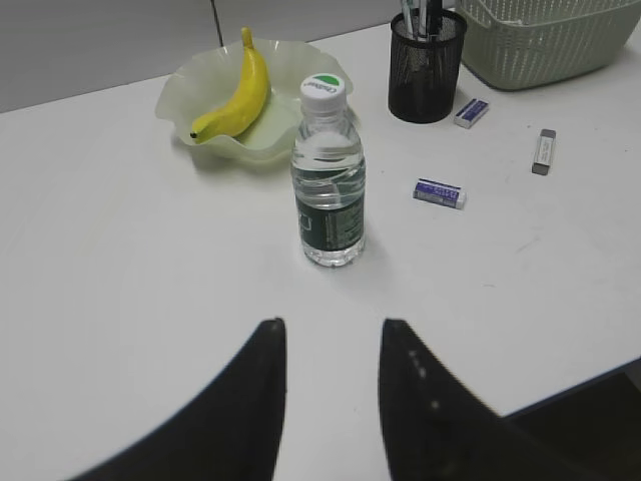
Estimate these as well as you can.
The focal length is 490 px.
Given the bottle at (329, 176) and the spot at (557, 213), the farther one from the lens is the spot at (557, 213).
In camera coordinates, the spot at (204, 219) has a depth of 19.3 in.
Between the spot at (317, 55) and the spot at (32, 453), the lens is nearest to the spot at (32, 453).
